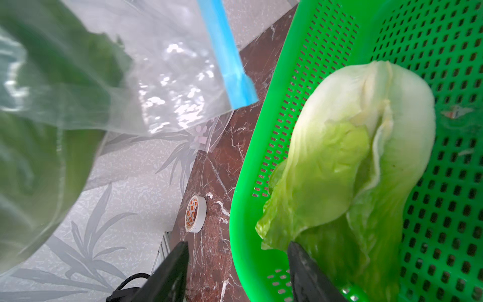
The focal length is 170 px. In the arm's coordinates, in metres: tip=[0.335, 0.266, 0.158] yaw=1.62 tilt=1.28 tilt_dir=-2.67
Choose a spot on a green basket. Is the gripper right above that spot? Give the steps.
Green basket: at (425, 35)
Where the gripper would land: (281, 253)
Offset right in the picture ≈ 0.134 m
Offset up in the picture ≈ 0.179 m
Picture right, in the arm's axes = (cos(yaw), sin(yaw)) = (cos(1.62), sin(1.62)) = (-0.049, 0.999)
Picture up, in the arm's axes = (-sin(yaw), cos(yaw)) = (-0.999, -0.049)
Move = offset right · picture right + offset up · picture up = 0.134 · (-0.049, 0.999) + 0.179 · (-0.999, -0.049) = (-0.185, 0.125) m
New position = tip + move = (0.335, 0.266) + (-0.185, 0.125) = (0.150, 0.391) m
Distance to move = √((-0.185)² + 0.125²) = 0.223 m
Lined up (within 0.02 m)? 0.223 ≥ 0.02, so no
